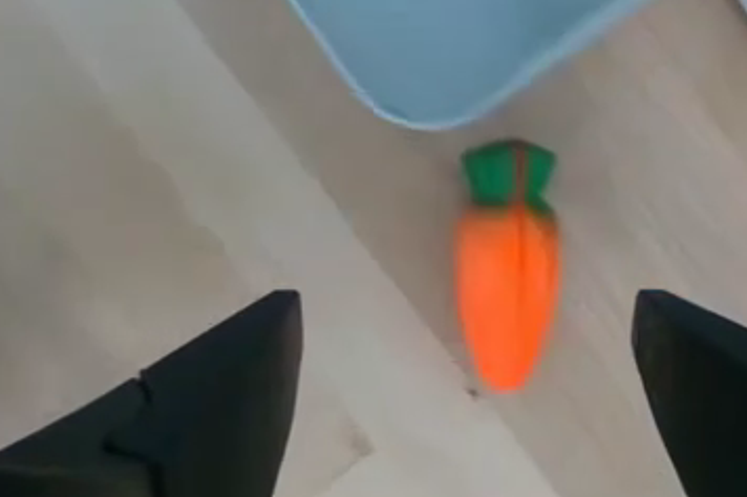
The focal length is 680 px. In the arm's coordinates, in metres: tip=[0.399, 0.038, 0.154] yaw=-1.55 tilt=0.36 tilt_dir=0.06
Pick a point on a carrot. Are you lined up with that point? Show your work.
Carrot: pixel (506, 246)
Going straight down, the gripper lands at: (445, 262)
Error right in the picture ≈ 0.019 m
Error up in the picture ≈ 0.009 m
Picture right, in the arm's axes = (cos(yaw), sin(yaw)) = (cos(-1.55), sin(-1.55)) = (0.021, -1.000)
Picture up, in the arm's axes = (-sin(yaw), cos(yaw)) = (1.000, 0.021)
Move = error right * picture right + error up * picture up = 0.019 * (0.021, -1.000) + 0.009 * (1.000, 0.021) = (0.009, -0.019) m
Target = tip + move = (0.399, 0.038) + (0.009, -0.019) = (0.408, 0.019) m
Distance to move = sqrt(0.009^2 + (-0.019)^2) = 0.021 m
Lined up (within 0.02 m)? 0.021 >= 0.02, so no
